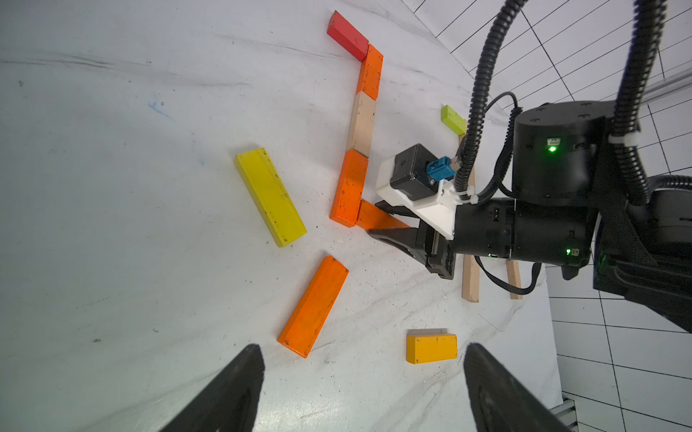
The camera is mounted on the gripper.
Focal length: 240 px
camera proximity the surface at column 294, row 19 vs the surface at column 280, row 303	surface at column 280, row 303
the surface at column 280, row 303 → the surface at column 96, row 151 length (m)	0.173
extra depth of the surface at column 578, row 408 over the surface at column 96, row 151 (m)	0.422
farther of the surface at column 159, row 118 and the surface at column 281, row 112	surface at column 281, row 112
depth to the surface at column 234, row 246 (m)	0.214
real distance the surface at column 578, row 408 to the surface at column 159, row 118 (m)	0.955
